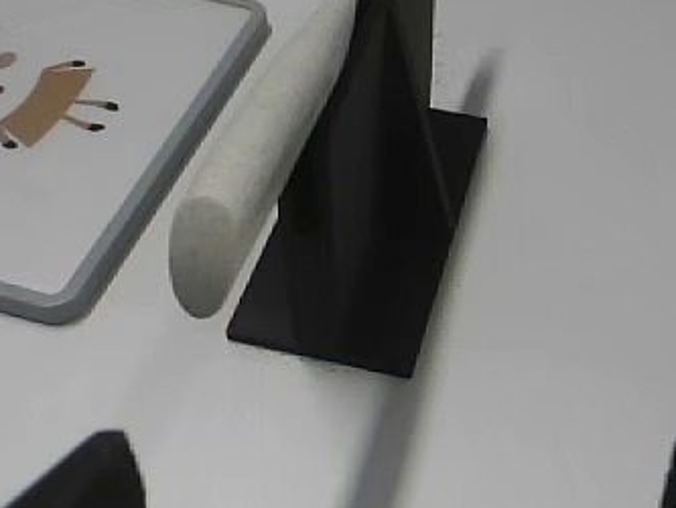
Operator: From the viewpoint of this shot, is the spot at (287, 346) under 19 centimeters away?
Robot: No.
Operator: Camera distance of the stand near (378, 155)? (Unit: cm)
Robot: 39.6 centimeters.
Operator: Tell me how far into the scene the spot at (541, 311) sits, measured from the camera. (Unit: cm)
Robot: 42.0 centimeters.
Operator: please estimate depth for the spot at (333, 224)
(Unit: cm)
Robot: 35.5 centimeters.
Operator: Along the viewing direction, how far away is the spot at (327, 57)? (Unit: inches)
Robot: 12.5 inches.
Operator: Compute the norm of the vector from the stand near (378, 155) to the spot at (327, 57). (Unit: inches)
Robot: 3.3 inches.
